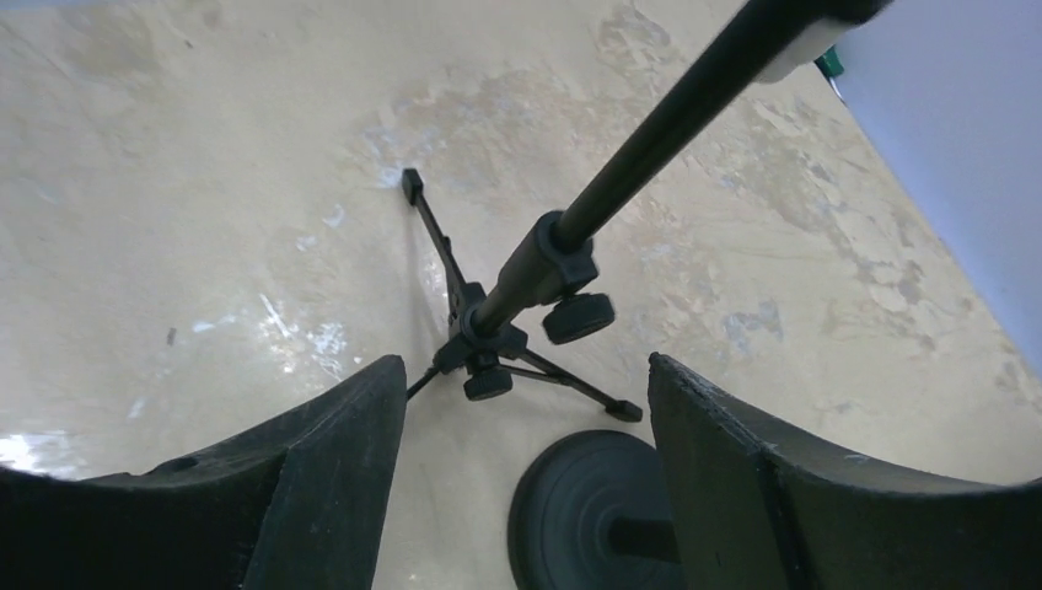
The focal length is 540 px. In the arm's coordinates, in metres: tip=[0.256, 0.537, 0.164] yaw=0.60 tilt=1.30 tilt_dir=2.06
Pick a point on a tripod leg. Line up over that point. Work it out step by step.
Tripod leg: pixel (623, 411)
Spot straight below the gripper: (421, 474)
Error right in the image ≈ 0.114 m
Error up in the image ≈ 0.041 m
Image right, in the arm's axes = (cos(yaw), sin(yaw)) = (cos(0.60), sin(0.60)) = (0.825, 0.565)
Image up, in the arm's axes = (-sin(yaw), cos(yaw)) = (-0.565, 0.825)
Move = error right × image right + error up × image up = 0.114 × (0.825, 0.565) + 0.041 × (-0.565, 0.825) = (0.071, 0.098) m
Target = tip + move = (0.256, 0.537) + (0.071, 0.098) = (0.327, 0.635) m
Length of the move = √(0.071² + 0.098²) = 0.121 m
Lined up before moving (within 0.02 m)? 0.121 ≥ 0.02, so no
